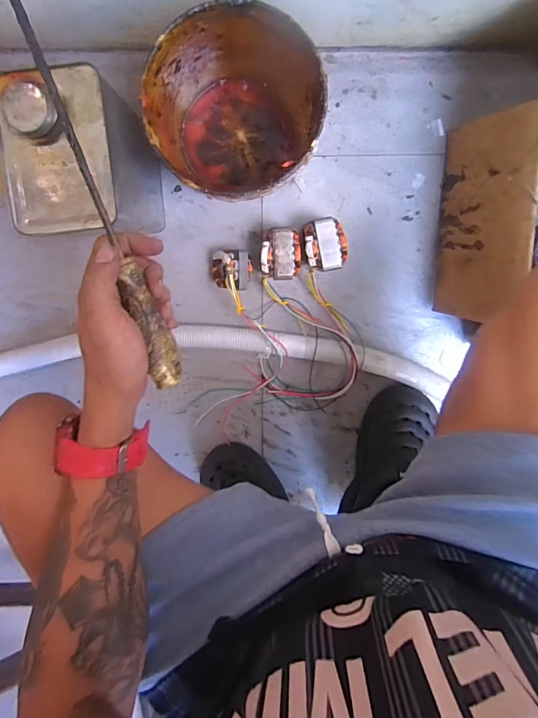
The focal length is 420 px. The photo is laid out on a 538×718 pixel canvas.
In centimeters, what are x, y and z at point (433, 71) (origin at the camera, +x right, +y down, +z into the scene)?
(24.3, -42.7, 58.0)

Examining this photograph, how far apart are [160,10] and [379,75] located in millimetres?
324

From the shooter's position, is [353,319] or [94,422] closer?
[94,422]

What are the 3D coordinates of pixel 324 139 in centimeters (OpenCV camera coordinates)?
(8.5, -33.4, 59.9)

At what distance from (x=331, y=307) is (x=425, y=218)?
0.199 m

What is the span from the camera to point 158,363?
32.2 centimetres

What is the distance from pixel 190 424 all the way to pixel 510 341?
1.622 ft

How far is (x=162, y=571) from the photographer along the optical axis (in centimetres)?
39.9

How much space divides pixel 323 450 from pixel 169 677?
403mm

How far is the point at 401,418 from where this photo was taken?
0.664 m

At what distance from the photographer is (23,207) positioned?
1.284ft

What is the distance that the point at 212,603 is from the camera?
40.4 centimetres

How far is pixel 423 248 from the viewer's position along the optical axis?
2.148 ft

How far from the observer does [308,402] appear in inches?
28.08

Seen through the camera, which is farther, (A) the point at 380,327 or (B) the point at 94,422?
(A) the point at 380,327

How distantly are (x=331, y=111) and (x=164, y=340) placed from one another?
0.477 metres

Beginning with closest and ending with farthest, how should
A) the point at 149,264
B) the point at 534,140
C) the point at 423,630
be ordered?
1. the point at 423,630
2. the point at 149,264
3. the point at 534,140

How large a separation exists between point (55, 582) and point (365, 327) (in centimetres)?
52.0

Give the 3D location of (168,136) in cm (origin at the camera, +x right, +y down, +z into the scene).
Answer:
(-12.6, -28.1, 48.6)

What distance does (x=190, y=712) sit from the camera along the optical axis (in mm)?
405

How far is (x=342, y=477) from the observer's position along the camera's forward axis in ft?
2.479

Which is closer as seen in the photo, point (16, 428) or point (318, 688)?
point (318, 688)

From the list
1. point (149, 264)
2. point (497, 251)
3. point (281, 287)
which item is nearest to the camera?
point (149, 264)
